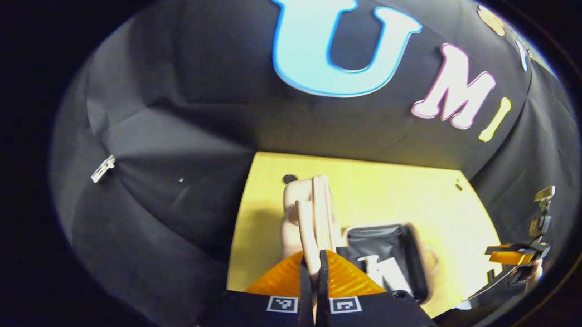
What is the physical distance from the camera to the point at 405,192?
0.60 m

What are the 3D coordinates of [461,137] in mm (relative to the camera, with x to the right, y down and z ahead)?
(695, -139, 489)

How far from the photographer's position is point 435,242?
40.9cm

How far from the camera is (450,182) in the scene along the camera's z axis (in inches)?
25.24

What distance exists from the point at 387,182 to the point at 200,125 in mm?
698

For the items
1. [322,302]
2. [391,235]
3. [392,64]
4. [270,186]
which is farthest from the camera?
[270,186]

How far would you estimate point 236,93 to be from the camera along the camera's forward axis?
0.40 meters

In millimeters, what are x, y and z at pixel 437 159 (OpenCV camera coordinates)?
(659, -32, 620)

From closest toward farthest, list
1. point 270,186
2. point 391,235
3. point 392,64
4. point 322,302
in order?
1. point 322,302
2. point 392,64
3. point 391,235
4. point 270,186

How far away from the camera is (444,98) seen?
36.6 cm

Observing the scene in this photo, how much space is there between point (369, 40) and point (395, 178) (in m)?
0.60

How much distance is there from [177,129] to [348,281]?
58.8 cm

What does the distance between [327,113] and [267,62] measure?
22.3cm

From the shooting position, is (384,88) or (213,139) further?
(213,139)

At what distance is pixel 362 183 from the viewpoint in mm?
621

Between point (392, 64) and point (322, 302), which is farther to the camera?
point (392, 64)

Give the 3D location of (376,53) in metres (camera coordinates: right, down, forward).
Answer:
(0.171, -0.278, 0.291)

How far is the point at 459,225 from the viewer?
0.45 meters

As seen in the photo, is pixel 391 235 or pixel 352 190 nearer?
pixel 391 235

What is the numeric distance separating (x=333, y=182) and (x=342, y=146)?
0.15 m

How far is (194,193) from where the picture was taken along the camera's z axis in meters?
0.60

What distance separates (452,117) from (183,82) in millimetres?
853

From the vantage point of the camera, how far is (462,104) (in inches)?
14.39
